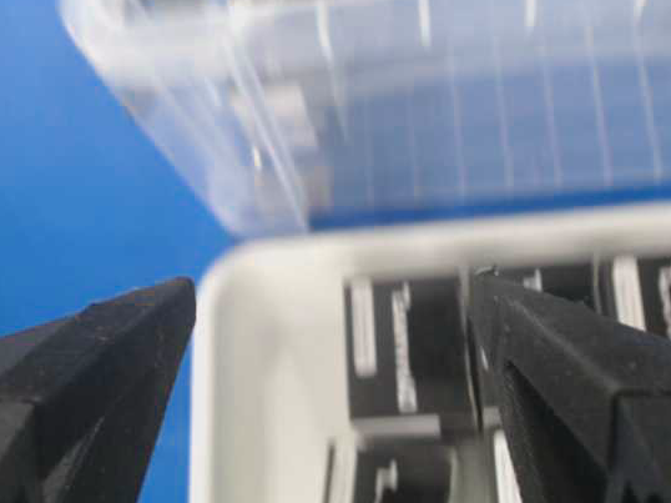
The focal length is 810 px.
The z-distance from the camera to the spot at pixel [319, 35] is 9.7in.
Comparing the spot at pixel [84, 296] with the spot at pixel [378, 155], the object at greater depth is the spot at pixel [84, 296].
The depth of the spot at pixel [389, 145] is 12.7in.
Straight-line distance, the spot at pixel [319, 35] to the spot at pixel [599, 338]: 6.5in.
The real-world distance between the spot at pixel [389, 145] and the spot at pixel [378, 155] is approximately 0.4in.
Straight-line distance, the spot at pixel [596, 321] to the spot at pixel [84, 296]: 12.5in.
